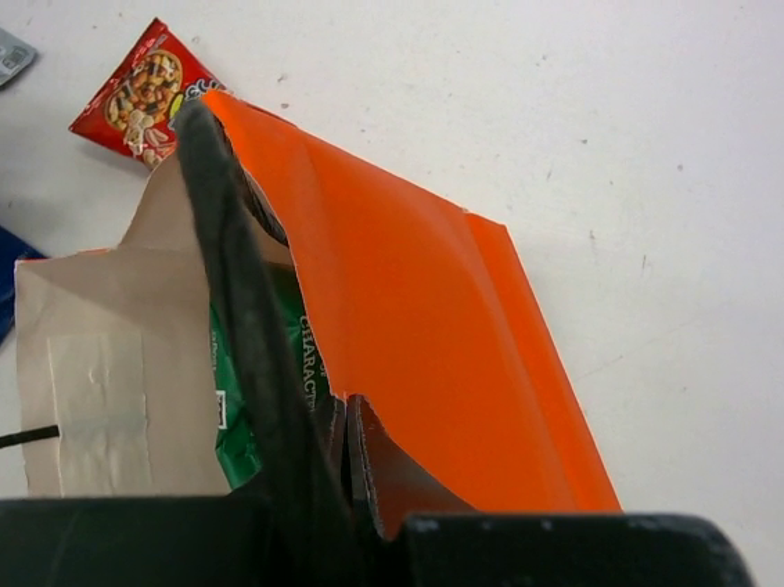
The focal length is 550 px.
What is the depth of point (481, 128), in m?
0.443
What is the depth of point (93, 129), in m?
0.426
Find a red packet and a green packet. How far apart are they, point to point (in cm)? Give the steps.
Red packet: at (126, 118), depth ≈ 42.2 cm
Green packet: at (237, 453), depth ≈ 19.9 cm
Gap across the image ≈ 25.3 cm
Depth gap = 42.2 − 19.9 = 22.3 cm
Distance = √(gap across the image² + depth gap²) = √(25.3² + 22.3²) = 33.7 cm
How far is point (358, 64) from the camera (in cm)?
46.3
